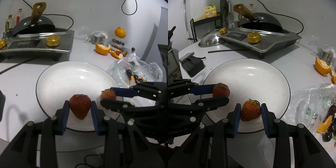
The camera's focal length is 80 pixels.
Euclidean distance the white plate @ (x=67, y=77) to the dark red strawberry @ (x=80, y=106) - 11.1 cm.
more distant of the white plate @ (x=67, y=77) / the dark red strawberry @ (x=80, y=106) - The white plate.
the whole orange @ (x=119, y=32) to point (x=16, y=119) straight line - 71.7 cm.
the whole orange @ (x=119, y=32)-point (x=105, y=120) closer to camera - Point (x=105, y=120).
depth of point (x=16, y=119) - 9.5 cm.
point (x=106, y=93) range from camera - 14.2 cm.
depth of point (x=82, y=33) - 57.0 cm.
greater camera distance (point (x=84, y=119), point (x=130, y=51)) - Point (x=130, y=51).
